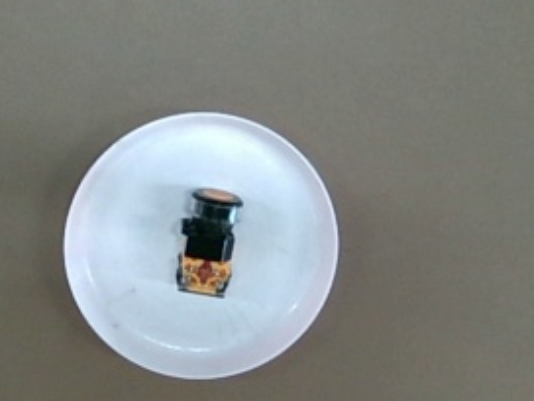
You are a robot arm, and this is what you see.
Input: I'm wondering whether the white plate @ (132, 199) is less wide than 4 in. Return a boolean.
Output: False
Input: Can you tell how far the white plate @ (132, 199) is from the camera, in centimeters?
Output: Estimated at 51.8 cm.
